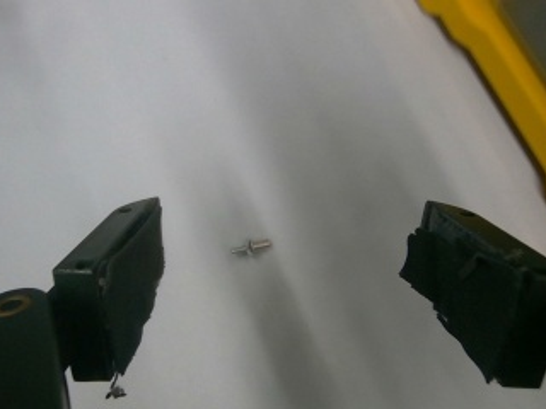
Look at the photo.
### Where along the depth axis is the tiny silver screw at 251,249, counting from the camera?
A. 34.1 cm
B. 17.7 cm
B

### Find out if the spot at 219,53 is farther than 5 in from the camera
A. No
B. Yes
B

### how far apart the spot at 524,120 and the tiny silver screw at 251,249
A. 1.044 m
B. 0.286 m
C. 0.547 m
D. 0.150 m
D

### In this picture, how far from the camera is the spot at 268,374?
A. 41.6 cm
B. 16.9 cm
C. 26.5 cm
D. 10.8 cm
B

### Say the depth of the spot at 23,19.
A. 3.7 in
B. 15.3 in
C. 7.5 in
C

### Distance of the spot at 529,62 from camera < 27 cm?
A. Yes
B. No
A

